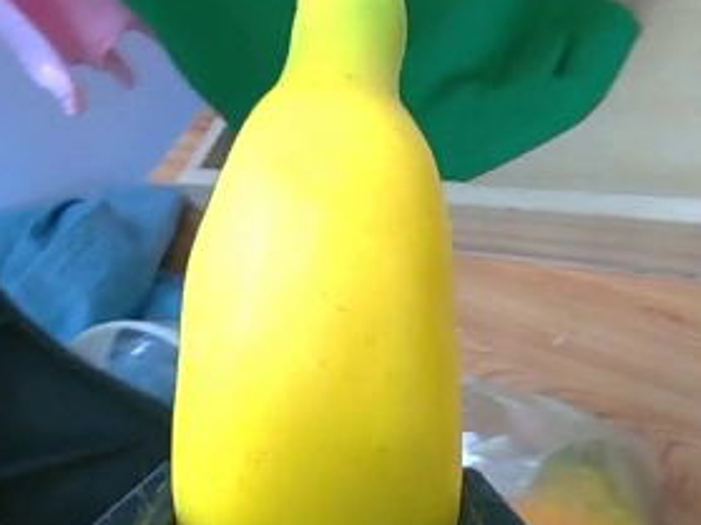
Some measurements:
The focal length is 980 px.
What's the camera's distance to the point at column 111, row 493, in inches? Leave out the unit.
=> 10.2
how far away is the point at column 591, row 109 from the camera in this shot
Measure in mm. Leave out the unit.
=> 628
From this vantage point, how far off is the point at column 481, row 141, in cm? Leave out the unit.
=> 64.5
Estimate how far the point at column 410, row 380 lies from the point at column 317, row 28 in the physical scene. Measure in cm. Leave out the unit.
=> 5.1
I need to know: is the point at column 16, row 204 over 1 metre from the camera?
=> no
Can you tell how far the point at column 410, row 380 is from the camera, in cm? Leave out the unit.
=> 11.1
